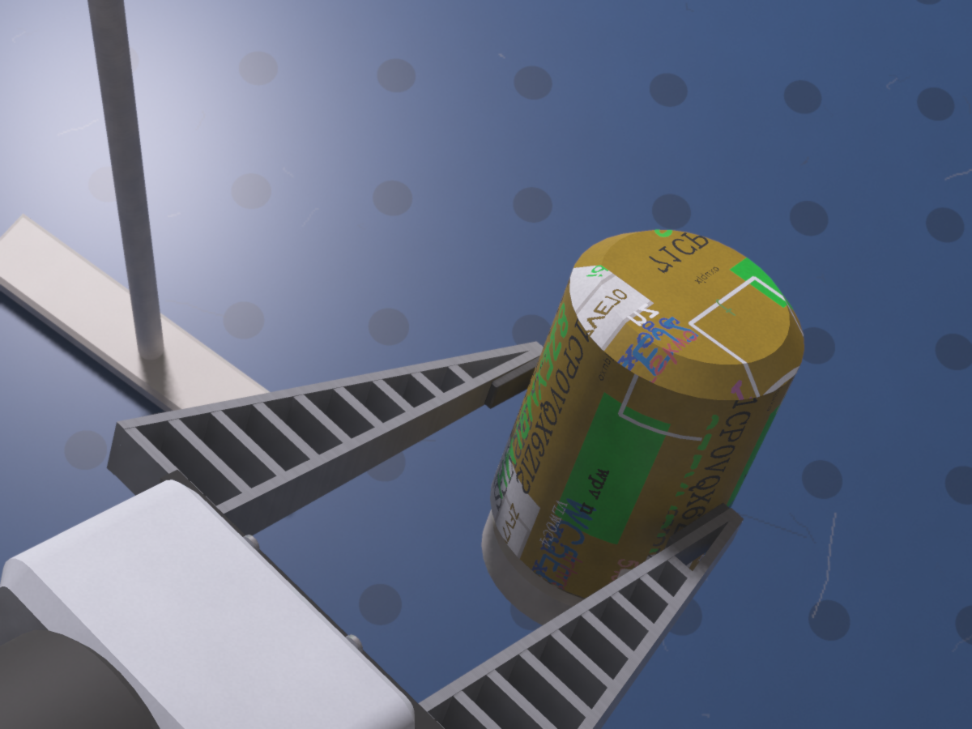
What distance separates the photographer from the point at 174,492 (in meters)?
0.497

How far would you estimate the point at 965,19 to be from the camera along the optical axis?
1014 millimetres

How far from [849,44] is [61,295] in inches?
14.40

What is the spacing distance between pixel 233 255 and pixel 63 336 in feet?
0.257

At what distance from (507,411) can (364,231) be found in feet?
0.328

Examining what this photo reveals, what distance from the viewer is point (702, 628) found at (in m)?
0.892

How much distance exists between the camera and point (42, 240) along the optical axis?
36.21 inches

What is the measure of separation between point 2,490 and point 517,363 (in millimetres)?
366

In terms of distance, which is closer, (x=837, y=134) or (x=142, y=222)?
(x=142, y=222)

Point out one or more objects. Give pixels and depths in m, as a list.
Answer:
- jar (636,414): 0.539 m

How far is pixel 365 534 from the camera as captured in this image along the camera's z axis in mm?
895

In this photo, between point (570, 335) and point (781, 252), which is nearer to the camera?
point (570, 335)

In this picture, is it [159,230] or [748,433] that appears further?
[159,230]

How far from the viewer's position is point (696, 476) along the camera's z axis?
1.811 feet

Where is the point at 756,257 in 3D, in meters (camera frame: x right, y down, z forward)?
(0.115, -0.045, 0.958)

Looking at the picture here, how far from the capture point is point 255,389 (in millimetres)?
902

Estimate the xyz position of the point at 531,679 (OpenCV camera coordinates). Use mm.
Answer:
(10, 71, 510)

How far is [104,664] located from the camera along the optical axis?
1.471 feet
